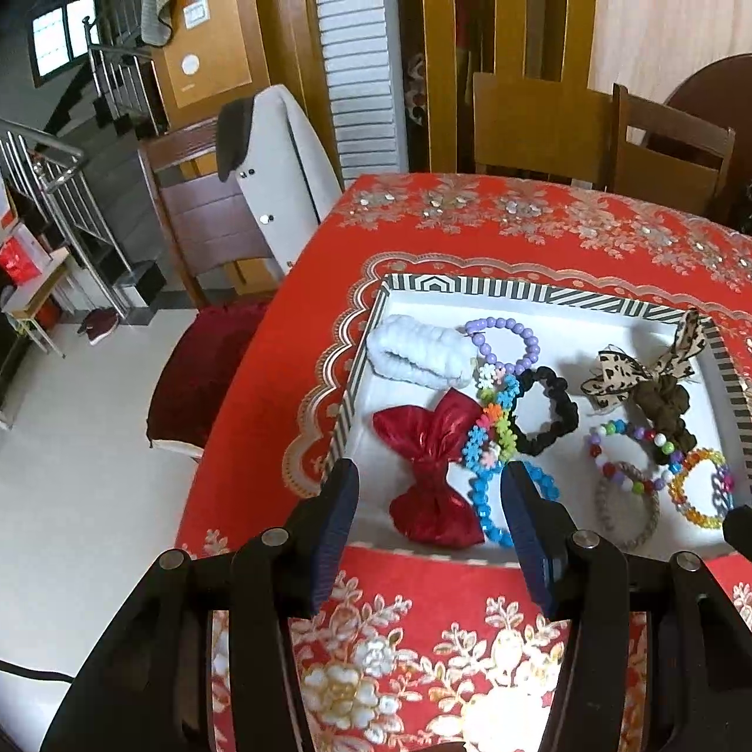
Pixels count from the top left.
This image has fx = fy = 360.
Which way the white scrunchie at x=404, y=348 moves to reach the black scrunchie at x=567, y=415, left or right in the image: right.
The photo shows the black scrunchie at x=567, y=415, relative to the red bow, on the right.
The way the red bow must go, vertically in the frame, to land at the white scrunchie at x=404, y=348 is up.
